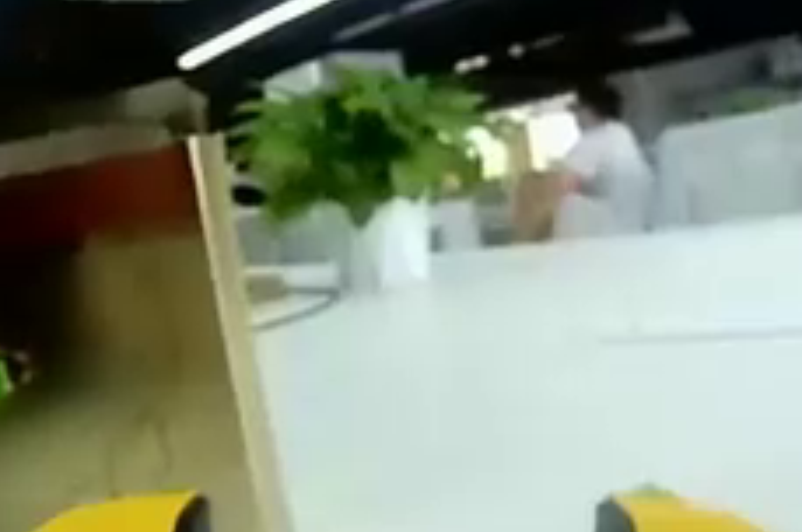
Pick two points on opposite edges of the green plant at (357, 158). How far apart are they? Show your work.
Actual size ≈ 19.8 cm
Edge pixels: (357, 71), (357, 222)
Size in pixels = 222 - 71 = 151 px
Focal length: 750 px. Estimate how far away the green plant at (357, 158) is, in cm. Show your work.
Depth = focal length · actual size / size in pixels = 750 · 19.8 / 151 = 98.3 cm
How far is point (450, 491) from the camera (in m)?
0.29
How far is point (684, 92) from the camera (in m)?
5.13
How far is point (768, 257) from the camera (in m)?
0.71
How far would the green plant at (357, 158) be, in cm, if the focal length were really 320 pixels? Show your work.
Depth = focal length · actual size / size in pixels = 320 · 19.8 / 151 = 42.0 cm
